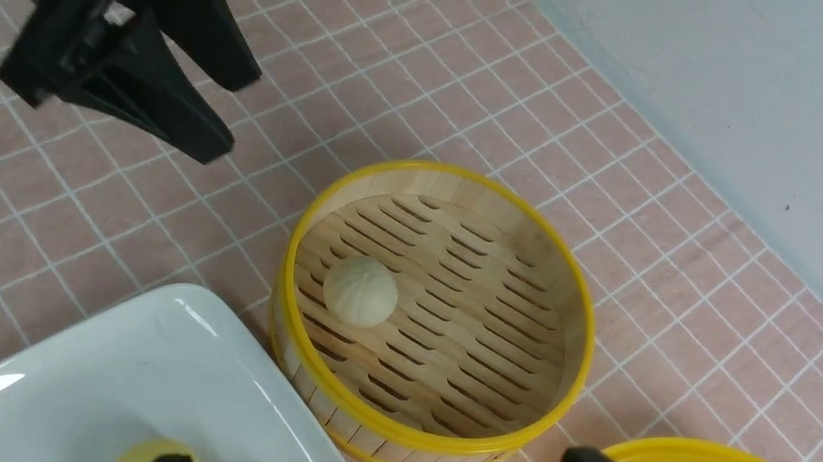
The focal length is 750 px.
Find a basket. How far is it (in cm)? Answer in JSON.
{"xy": [433, 391], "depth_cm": 52.2}
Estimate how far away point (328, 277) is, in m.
0.523
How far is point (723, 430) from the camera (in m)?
0.590
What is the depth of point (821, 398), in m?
0.627
